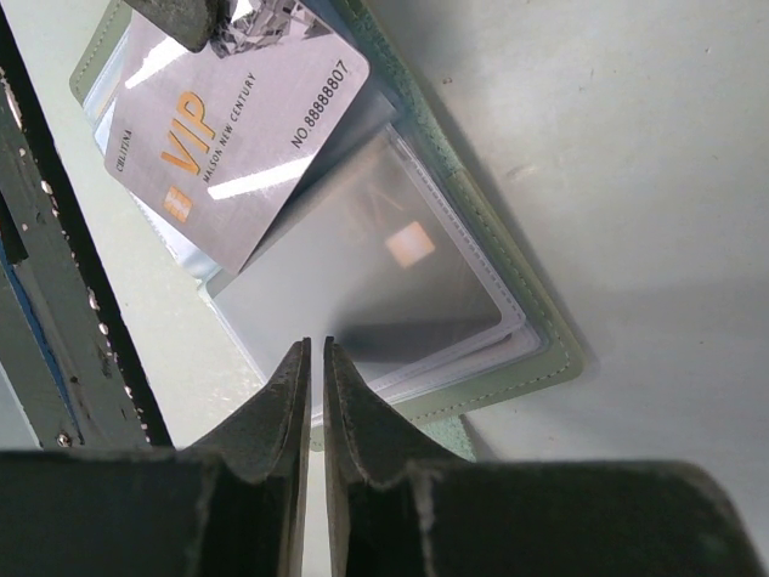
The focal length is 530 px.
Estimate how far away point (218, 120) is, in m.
0.130
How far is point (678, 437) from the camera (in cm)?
12.4
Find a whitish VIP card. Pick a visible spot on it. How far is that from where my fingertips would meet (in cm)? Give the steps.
Where the fingertips would meet: pixel (316, 351), depth ≈ 14.9 cm
Whitish VIP card: pixel (228, 112), depth ≈ 12.7 cm
Ahead = object depth - fingertip depth = 12.7 - 14.9 = -2.2 cm
Right of the fingertips ≈ -2.1 cm
Down from the fingertips ≈ -6.0 cm
Total distance = √(ahead² + right² + down²) = √((-2.2)² + (-2.1)² + (-6.0)²) = 6.7 cm
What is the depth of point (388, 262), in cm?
13.5
